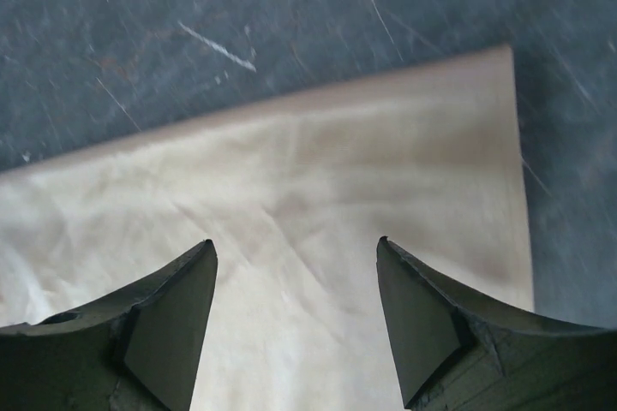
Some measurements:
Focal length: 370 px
the cloth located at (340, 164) left/right of gripper	right
distance camera to the cloth (inches)	8
